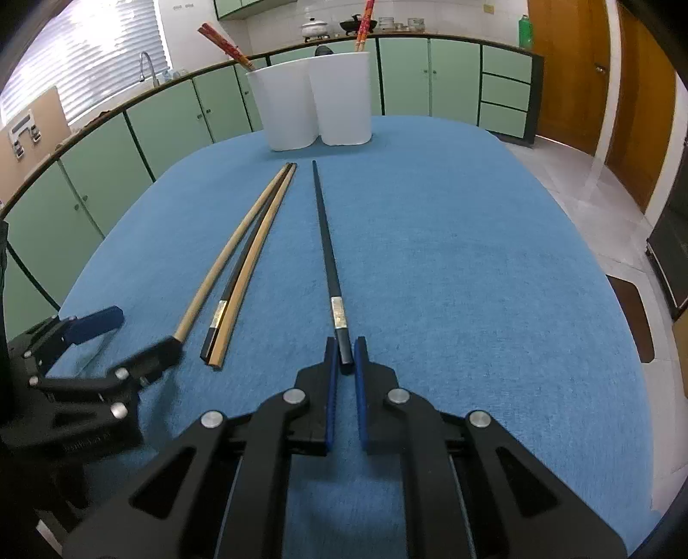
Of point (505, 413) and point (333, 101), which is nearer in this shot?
point (505, 413)

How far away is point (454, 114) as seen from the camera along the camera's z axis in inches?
59.20

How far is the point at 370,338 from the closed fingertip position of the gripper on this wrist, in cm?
1.5

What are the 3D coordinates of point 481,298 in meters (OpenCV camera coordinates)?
(0.081, 0.010, 0.142)

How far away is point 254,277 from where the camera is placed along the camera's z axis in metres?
0.174

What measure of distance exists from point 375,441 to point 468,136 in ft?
1.298

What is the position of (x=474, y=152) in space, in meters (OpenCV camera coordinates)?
(0.162, -0.163, 0.273)

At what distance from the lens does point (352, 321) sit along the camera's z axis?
14.3 centimetres

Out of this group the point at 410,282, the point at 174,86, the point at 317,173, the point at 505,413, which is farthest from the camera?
the point at 174,86

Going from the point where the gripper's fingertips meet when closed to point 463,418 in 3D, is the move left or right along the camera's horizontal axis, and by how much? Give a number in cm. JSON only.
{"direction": "right", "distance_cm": 3.5}

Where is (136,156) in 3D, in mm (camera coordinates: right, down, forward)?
(-1086, -650, 926)

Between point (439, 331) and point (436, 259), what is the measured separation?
53 millimetres

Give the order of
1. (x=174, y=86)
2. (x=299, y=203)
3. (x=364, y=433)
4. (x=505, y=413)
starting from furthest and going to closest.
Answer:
(x=174, y=86) > (x=299, y=203) > (x=505, y=413) > (x=364, y=433)

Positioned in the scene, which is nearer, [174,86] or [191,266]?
[191,266]

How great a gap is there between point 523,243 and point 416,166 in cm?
13.9

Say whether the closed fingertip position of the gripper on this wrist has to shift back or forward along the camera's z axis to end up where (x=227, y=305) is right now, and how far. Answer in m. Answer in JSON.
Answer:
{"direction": "forward", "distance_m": 0.027}

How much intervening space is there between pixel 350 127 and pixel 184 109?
1.470m

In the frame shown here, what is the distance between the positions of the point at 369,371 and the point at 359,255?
96 millimetres

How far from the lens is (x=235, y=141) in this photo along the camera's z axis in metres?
0.405

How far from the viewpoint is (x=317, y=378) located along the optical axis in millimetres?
88

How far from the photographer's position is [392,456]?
0.096 metres

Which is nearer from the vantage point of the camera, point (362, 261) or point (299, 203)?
point (362, 261)

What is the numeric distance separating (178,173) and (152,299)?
0.988 ft

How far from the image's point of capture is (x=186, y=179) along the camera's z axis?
32.8 cm

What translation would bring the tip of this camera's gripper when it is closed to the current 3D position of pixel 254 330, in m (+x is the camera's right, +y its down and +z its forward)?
(-0.054, -0.008, 0.018)

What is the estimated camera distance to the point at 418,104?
5.096 feet

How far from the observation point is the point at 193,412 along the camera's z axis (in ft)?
0.379
